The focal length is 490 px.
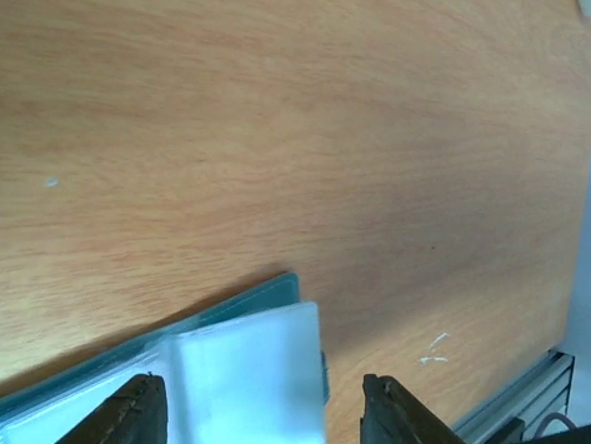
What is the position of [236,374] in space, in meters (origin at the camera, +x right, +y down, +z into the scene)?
(-0.024, 0.061, 0.195)

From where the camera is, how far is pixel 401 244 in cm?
30.7

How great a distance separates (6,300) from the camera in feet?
0.459

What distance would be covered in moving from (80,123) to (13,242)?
42mm

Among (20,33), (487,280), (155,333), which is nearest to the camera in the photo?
(20,33)

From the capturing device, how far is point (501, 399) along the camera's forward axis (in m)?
0.495

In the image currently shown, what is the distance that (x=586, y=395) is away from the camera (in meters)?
0.686

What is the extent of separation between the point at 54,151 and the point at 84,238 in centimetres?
2.9

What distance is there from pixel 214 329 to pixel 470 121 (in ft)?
0.831

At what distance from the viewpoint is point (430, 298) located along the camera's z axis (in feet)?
1.138

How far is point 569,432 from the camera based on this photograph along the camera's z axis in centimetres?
19.6

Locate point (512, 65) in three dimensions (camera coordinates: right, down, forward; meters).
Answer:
(0.170, -0.122, 0.396)

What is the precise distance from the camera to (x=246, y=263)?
0.212 metres

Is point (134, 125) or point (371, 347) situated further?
point (371, 347)

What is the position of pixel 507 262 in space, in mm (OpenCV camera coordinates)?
(190, 36, 451)

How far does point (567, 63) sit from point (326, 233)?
0.386 meters

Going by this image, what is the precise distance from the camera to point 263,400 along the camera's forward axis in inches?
8.01

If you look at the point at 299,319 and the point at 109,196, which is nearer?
the point at 109,196

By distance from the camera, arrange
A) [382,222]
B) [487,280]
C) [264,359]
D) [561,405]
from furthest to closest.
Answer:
1. [561,405]
2. [487,280]
3. [382,222]
4. [264,359]

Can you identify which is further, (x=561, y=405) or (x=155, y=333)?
(x=561, y=405)

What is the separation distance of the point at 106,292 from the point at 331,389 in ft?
0.509

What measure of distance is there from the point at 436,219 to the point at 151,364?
0.229 metres

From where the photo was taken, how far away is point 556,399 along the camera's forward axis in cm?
65.8
